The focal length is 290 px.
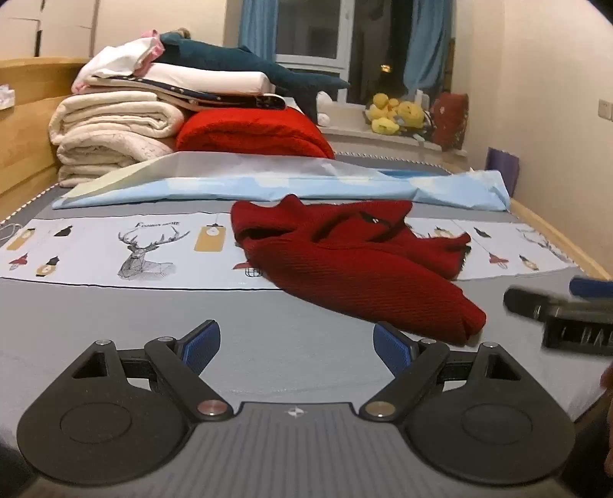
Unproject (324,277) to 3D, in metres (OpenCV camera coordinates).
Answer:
(0.040, 0.033, 0.444)

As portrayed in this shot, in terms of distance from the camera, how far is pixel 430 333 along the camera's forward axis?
0.386 meters

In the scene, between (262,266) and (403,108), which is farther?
(403,108)

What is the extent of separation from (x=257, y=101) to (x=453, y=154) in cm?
122.5

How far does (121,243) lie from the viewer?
1.835 feet

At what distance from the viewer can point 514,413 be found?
0.047m

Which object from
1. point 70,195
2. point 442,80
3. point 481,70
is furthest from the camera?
point 442,80

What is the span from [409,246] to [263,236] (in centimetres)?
30.2

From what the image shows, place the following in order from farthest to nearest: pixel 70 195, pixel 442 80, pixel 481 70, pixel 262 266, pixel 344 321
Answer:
pixel 442 80, pixel 481 70, pixel 70 195, pixel 262 266, pixel 344 321

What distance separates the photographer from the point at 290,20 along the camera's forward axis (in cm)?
169.6

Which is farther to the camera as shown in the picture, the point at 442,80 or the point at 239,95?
the point at 442,80

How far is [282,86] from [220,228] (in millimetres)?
741

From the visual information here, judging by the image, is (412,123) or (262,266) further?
(412,123)

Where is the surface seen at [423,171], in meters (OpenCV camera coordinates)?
(0.601, -0.408, 1.251)

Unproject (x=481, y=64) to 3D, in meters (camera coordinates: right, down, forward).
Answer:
(1.107, -1.158, 1.168)

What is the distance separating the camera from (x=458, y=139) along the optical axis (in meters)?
1.424

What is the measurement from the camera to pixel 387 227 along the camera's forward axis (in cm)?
59.4

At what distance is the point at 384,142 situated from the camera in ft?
4.752

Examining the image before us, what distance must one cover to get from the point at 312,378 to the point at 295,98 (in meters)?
1.087

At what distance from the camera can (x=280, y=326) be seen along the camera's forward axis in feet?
1.336

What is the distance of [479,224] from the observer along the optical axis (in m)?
0.815

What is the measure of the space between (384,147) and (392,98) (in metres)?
0.377

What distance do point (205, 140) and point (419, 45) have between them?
6.209ft
